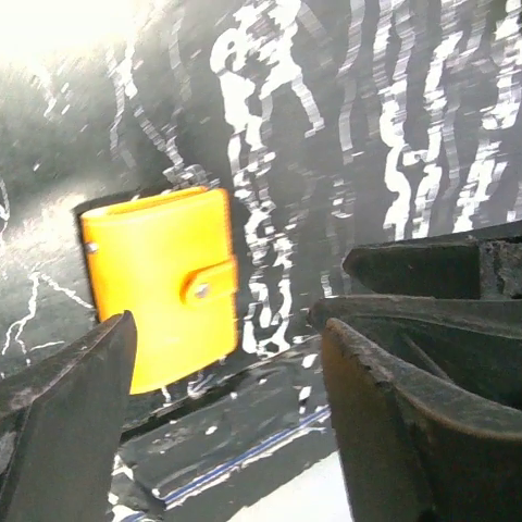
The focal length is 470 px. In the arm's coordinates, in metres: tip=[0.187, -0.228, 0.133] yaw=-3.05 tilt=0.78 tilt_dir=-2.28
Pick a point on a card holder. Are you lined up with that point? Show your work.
Card holder: pixel (161, 263)
Going straight down, the gripper lands at: (104, 240)
Gap right in the image ≈ 0.028 m
Gap up in the image ≈ -0.017 m
Image right, in the arm's axes = (cos(yaw), sin(yaw)) = (cos(-3.05), sin(-3.05)) = (-0.996, -0.091)
Image up, in the arm's axes = (-sin(yaw), cos(yaw)) = (0.091, -0.996)
Move = gap right · image right + gap up · image up = 0.028 · (-0.996, -0.091) + (-0.017) · (0.091, -0.996) = (-0.029, 0.014) m
New position = tip + move = (0.187, -0.228) + (-0.029, 0.014) = (0.158, -0.214) m
Distance to move = √((-0.029)² + 0.014²) = 0.032 m
Lined up (within 0.02 m)? 0.032 ≥ 0.02, so no
